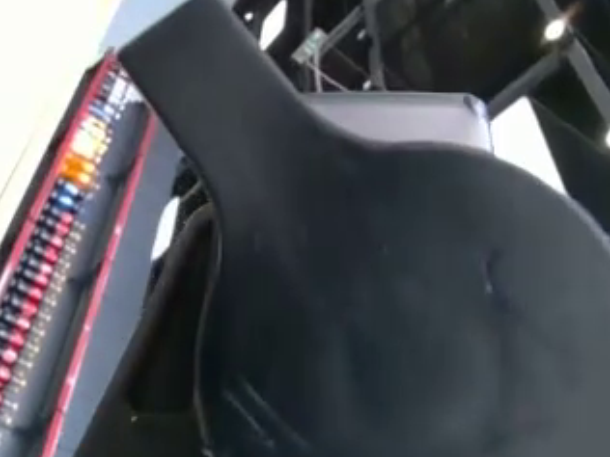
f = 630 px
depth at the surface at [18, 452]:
235 centimetres
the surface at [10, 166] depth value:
75 centimetres
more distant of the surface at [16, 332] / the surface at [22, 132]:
the surface at [16, 332]
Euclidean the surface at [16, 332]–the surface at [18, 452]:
51 centimetres
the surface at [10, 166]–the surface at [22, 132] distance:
5 centimetres
